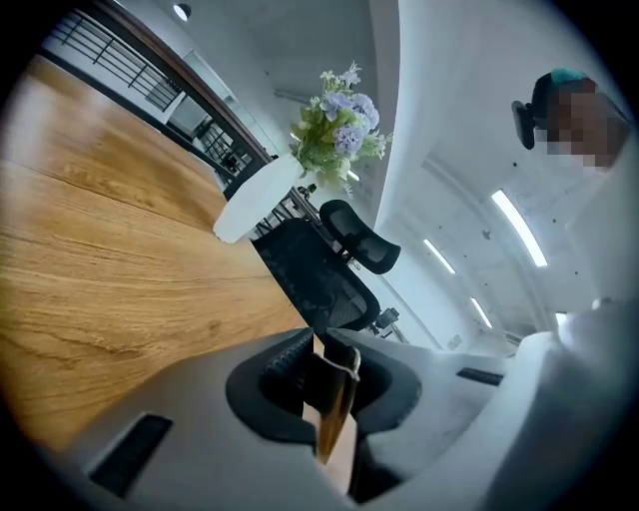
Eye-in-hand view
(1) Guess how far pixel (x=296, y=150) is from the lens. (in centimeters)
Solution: 24.3 cm
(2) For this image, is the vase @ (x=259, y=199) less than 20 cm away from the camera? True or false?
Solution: False
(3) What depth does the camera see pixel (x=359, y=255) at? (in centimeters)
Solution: 52.2 cm
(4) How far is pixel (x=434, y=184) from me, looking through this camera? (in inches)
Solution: 101.1 in
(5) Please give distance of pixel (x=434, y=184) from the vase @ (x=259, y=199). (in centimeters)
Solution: 373.6 cm
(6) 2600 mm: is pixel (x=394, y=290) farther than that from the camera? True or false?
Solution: True
